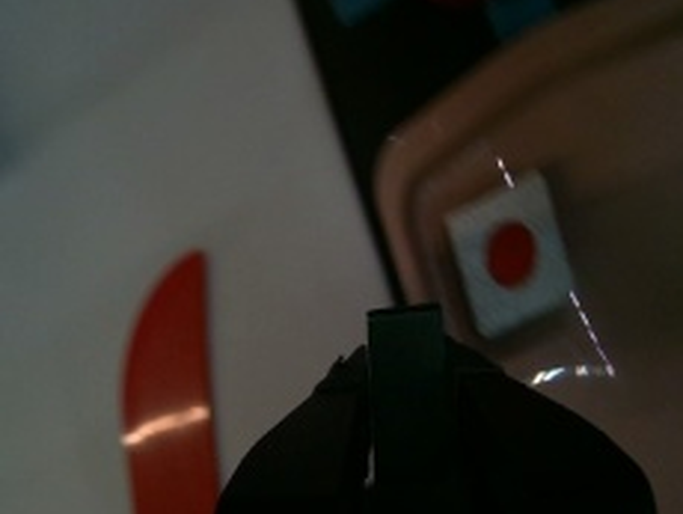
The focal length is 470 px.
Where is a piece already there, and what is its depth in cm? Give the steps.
Position in the image: (506, 254)
Edges: (462, 271), (558, 241)
Span in the image = sqrt((558 - 462)^2 + (271 - 241)^2) = 101 px
Physical span ≈ 3.9 cm
Depth = focal length * physical span / span in the image = 470 * 3.9 / 101 = 18.1 cm
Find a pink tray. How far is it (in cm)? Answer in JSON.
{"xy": [669, 141], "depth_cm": 18.3}
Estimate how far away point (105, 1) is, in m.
0.181
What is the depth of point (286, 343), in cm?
19.0
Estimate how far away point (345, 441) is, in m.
0.090
